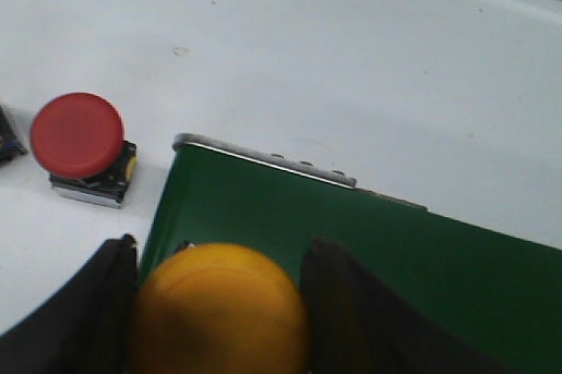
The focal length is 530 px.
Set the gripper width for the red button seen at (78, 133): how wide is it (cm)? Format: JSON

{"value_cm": 3.7}

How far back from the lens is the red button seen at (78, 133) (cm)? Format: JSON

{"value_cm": 22.4}

